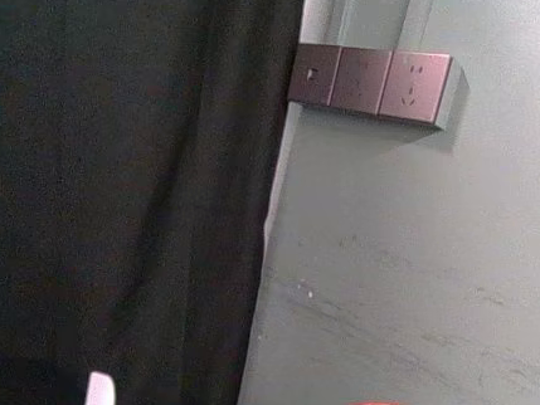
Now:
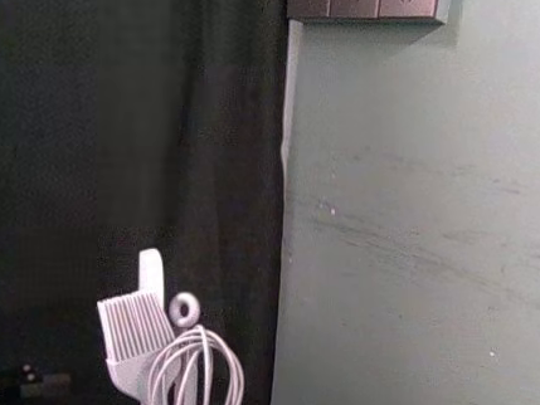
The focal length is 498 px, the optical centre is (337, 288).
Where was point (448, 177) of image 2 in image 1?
[432, 279]
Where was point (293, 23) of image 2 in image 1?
[293, 105]
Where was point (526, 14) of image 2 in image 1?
[523, 134]
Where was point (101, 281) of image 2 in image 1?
[54, 341]
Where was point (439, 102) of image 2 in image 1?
[430, 203]
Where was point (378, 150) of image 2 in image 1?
[363, 240]
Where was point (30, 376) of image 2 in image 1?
out of view
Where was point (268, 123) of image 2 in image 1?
[255, 198]
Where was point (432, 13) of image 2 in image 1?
[432, 119]
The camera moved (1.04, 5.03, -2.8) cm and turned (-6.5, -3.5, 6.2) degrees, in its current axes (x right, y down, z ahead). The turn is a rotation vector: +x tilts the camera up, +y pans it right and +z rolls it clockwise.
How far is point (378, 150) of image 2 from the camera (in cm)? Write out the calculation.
Match in image 1: (363, 240)
Lens distortion: small
With the camera's turn undone = (363, 240) rotated by (6.5, 3.5, -6.2) degrees = (386, 178)
Shift in y = 178 - 150 = 28 px
Pixels from centre = 178 - 288 = -110 px
Depth = (focal length * move down - pixels from centre * move ahead) / shift = (498 * 5.03 - (-110) * (-2.8)) / 28 = (2504.94 - 308) / 28 = 2196.94 / 28 = 78.5 cm
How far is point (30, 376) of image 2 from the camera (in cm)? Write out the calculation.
Match in image 1: out of view, so can't triangulate
Estimated depth ~ 38.4 cm
